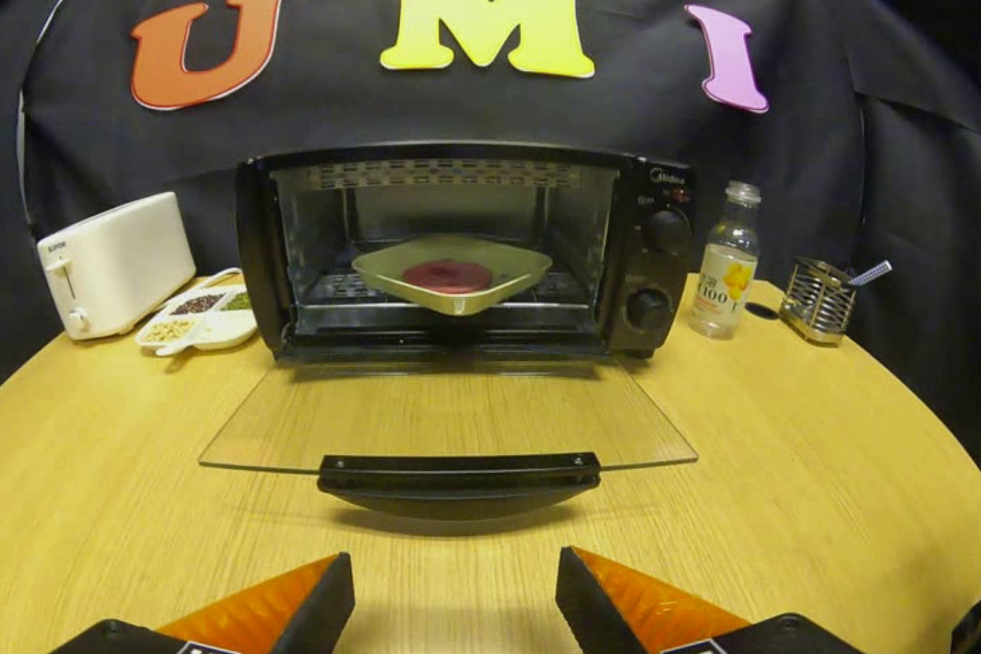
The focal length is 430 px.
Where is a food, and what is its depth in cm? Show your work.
Position in the image: (442, 274)
Edges: (401, 276), (491, 276)
Span in the image = 491 − 401 = 90 px
Physical span ≈ 7.3 cm
Distance from the camera = focal length × physical span ÷ span in the image = 430 × 7.3 ÷ 90 = 34.9 cm
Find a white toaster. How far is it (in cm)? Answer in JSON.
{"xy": [120, 261], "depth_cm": 33.2}
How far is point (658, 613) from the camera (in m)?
0.093
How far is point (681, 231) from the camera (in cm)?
25.0
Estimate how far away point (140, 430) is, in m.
0.256
